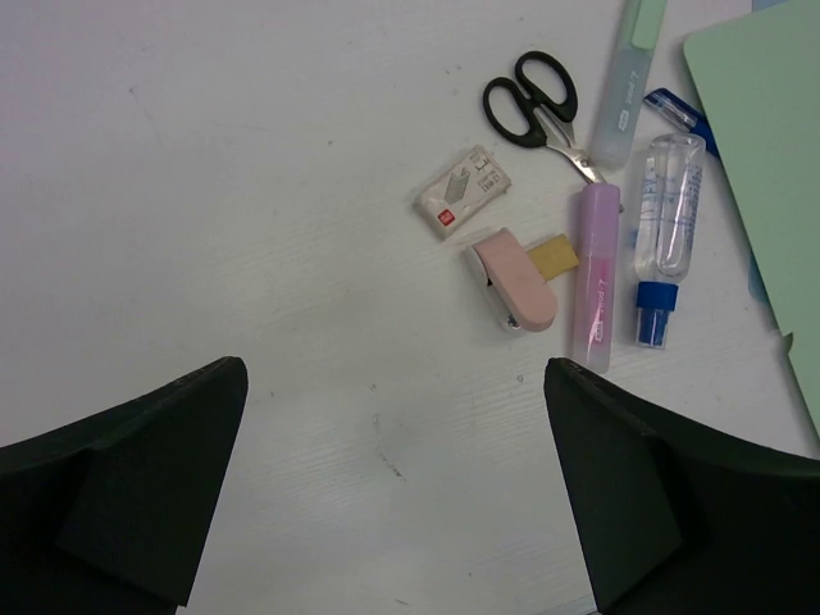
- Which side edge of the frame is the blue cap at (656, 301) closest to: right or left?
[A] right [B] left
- A
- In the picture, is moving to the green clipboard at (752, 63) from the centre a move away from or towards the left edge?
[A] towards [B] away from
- B
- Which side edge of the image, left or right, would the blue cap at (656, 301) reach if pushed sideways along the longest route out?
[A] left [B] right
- A
